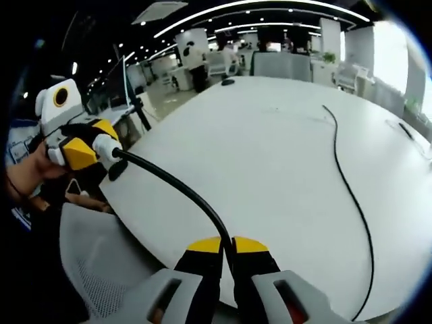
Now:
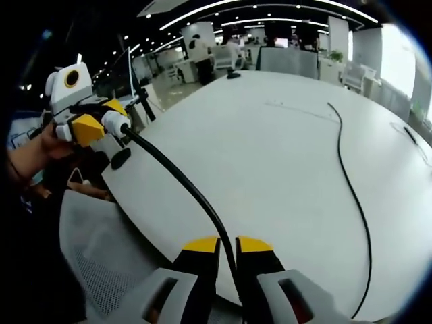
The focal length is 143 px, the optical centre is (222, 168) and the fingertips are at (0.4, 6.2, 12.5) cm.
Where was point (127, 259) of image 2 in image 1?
[127, 269]
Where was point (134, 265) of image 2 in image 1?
[134, 274]
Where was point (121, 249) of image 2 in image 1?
[122, 260]
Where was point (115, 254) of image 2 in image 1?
[116, 264]
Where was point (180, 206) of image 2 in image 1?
[178, 215]
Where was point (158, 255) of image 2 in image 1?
[157, 264]
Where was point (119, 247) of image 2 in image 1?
[120, 258]
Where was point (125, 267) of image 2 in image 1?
[126, 278]
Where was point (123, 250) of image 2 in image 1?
[124, 260]
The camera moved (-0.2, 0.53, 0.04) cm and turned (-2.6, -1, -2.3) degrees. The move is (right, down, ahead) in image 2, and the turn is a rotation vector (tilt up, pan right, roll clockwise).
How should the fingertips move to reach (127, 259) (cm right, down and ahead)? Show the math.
In image 1: (127, 269)
Lens distortion: too large to triangulate
Estimated depth ≈ 18.7 cm
Right of the camera ≈ -18.3 cm
Down from the camera ≈ 17.6 cm
From the fingertips = (right, down, depth) − fingertips = (-18.3, 17.6, 18.7) − (0.4, 6.2, 12.5) = (-18.7, 11.4, 6.2) cm
Between the fingers? no
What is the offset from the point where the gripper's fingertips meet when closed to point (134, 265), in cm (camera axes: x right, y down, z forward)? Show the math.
In image 1: (134, 274)
Lens distortion: too large to triangulate
Estimated depth ≈ 18.5 cm
Right of the camera ≈ -16.6 cm
Down from the camera ≈ 18.5 cm
From the fingertips = (right, down, depth) − fingertips = (-16.6, 18.5, 18.5) − (0.4, 6.2, 12.5) = (-17.0, 12.3, 6.0) cm
Between the fingers? no
